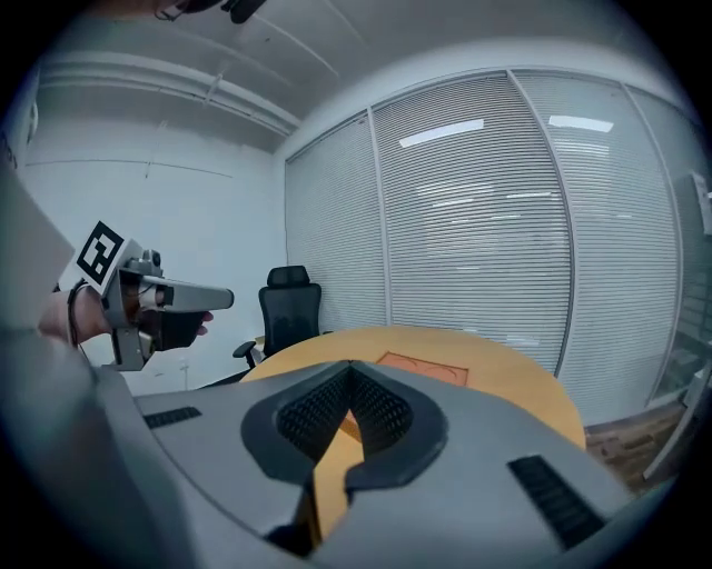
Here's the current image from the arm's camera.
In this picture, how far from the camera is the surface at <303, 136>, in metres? It's 1.418 metres away.
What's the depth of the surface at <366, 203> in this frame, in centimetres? I'd estimate 113.4 centimetres.
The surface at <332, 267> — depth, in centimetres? Somewhere near 136.8 centimetres.
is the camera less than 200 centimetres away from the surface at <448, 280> yes
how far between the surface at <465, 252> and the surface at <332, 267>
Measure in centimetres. Best guess: 96.8 centimetres.
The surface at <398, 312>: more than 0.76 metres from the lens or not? yes
